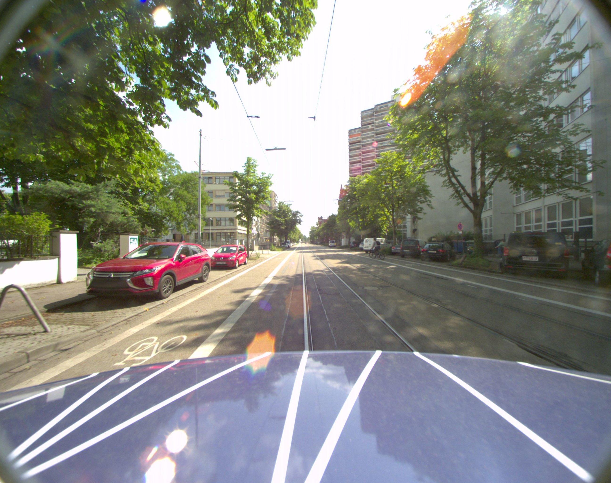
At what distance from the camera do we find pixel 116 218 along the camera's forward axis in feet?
48.3

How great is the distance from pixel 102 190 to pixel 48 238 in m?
8.50

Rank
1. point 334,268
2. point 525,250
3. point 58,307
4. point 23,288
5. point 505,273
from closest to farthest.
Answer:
point 58,307
point 23,288
point 525,250
point 505,273
point 334,268

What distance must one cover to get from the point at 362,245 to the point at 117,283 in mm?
33091

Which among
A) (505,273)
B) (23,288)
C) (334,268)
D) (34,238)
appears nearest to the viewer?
(23,288)

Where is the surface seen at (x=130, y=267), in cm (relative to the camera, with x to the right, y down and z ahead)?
(-489, 65, 596)

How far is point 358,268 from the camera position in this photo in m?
12.9

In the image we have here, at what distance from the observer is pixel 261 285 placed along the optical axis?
849 cm

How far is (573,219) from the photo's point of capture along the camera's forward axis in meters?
14.9

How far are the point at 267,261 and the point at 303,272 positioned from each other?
8.50 meters

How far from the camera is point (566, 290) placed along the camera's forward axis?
22.7 feet

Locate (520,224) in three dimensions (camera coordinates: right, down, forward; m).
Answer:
(22.61, -2.09, 22.68)

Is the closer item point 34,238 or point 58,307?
point 58,307

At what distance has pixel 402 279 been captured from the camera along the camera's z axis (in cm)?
903

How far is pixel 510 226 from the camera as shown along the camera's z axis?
2309cm

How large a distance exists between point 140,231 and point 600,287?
2295 cm

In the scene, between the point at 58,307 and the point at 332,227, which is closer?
the point at 58,307

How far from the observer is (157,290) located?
231 inches

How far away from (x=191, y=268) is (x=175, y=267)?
0.92 m

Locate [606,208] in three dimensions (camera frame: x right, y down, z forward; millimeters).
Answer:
(17906, -2096, 12824)

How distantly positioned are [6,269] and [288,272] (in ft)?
31.9

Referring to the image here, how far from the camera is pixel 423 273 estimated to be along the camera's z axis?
10.8 m

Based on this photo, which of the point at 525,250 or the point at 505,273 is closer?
the point at 525,250
